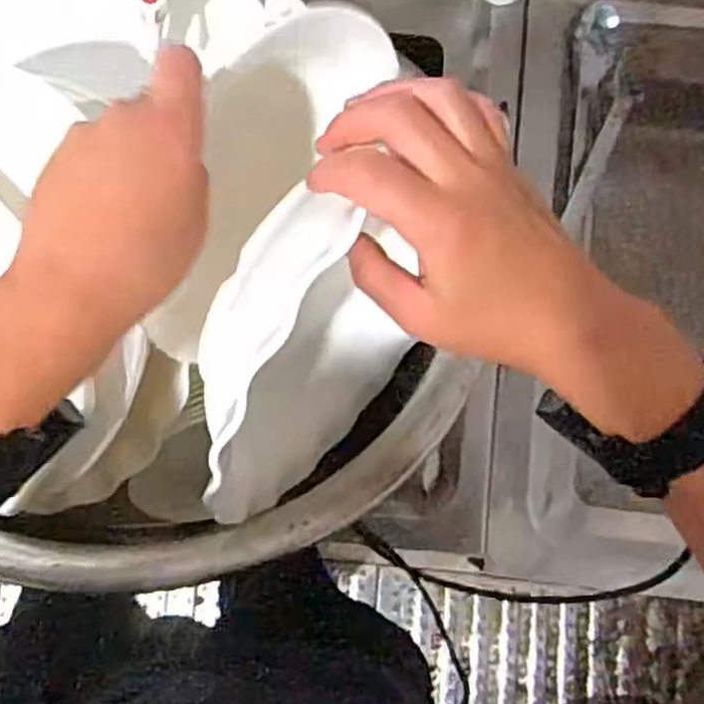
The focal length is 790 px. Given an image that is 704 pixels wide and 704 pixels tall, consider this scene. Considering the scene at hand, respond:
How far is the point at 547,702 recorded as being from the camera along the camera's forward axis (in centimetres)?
151.2

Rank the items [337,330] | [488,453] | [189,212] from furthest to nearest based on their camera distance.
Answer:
[488,453], [337,330], [189,212]

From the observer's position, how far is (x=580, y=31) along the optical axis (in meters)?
0.775

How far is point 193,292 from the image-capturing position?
474 mm

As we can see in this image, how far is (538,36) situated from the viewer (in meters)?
0.771

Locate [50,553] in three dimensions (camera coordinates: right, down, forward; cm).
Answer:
(-18.6, 12.4, 46.6)

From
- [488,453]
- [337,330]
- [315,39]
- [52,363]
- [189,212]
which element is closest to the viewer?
[52,363]

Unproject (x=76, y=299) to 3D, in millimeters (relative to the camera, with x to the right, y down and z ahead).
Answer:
(-114, -22, 313)

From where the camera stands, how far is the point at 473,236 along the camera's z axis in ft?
1.187

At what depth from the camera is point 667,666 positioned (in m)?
1.497

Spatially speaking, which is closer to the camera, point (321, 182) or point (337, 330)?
point (321, 182)

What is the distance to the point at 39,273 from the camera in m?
0.311

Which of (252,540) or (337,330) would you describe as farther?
(337,330)

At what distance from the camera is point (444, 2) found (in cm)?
76.9

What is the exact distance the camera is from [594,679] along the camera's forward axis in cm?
151.5

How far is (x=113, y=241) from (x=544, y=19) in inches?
23.20

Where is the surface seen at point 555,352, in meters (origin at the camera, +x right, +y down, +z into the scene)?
(0.091, 0.000, 0.380)

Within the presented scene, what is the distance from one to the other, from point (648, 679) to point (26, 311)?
4.897 feet

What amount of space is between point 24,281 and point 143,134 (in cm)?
8.5

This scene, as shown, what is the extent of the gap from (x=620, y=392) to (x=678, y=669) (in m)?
1.308

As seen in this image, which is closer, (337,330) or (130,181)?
(130,181)

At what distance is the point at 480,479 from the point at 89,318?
48.4 centimetres

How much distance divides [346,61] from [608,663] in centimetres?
134.7
